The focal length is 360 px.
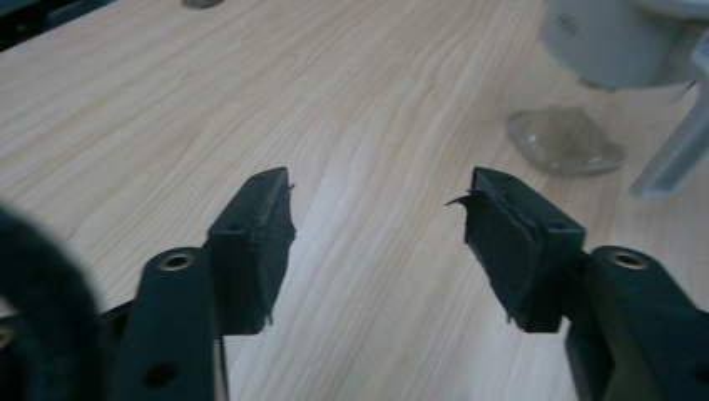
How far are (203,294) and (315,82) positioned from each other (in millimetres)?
269

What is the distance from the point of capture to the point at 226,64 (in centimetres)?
32.3

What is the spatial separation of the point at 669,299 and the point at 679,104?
32.0 cm

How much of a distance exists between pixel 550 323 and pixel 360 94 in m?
0.25

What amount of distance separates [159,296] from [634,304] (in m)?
0.08

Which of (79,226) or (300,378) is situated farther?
(79,226)

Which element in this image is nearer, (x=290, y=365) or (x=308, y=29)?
(x=290, y=365)

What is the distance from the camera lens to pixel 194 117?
0.28m

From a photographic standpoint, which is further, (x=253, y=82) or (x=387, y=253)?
(x=253, y=82)

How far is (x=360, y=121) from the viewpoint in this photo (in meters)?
0.28

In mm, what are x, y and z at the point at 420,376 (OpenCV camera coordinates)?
(30, 80, 164)

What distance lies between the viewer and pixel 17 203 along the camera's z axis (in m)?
0.23

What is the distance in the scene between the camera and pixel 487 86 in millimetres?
302

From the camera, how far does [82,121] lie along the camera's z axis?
0.908 feet

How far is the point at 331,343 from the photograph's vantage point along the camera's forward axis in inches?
6.84

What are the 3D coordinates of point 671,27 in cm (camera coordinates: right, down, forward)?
(14.2, -7.8, 16.1)

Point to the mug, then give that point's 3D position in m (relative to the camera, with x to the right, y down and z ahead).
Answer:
(617, 42), at (0.127, -0.077, 0.174)

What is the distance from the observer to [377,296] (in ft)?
0.62
